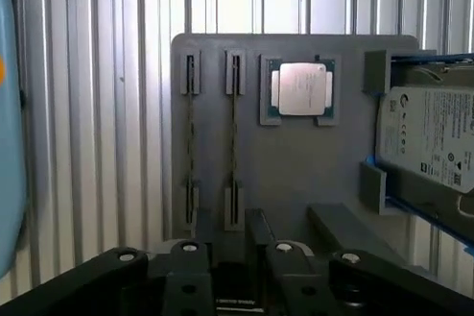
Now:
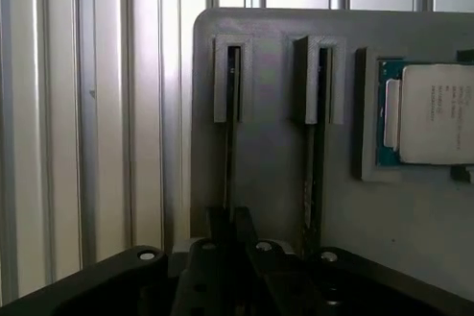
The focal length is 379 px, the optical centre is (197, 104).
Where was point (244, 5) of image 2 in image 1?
[203, 30]
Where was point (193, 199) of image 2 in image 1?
[175, 134]
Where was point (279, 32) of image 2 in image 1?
[216, 46]
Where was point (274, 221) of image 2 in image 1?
[218, 146]
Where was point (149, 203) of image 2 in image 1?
[152, 138]
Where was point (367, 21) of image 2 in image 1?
[267, 40]
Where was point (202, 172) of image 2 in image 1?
[180, 119]
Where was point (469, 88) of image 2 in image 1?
[315, 76]
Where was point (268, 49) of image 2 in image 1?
[214, 55]
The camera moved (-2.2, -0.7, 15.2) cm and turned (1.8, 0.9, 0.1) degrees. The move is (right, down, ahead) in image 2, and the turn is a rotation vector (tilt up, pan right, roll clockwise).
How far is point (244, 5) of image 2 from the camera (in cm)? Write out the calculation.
Match in image 1: (203, 30)
Lens distortion: small
With the camera's turn undone = (203, 30) rotated by (-1.8, -0.9, -0.1) degrees = (197, 42)
Parallax in x = 197 - 244 = -47 px
Pixels from centre = 197 - 197 = 0 px
Depth = (focal length * move right - pixels from centre * move ahead) / parallax = (379 * (-2.2) - 0 * 15.2) / (-47) = (-833.8 - 0) / (-47) = -833.8 / (-47) = 17.7 cm
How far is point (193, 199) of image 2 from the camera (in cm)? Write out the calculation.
Match in image 1: (175, 134)
Lens distortion: small
With the camera's turn undone = (175, 134) rotated by (-1.8, -0.9, -0.1) degrees = (169, 146)
Parallax in y = 146 - 199 = -53 px
Pixels from centre = 146 - 104 = 42 px
Depth = (focal length * move down - pixels from centre * move ahead) / parallax = (379 * (-0.7) - 42 * 15.2) / (-53) = (-265.3 - 638.4) / (-53) = -903.7 / (-53) = 17.1 cm
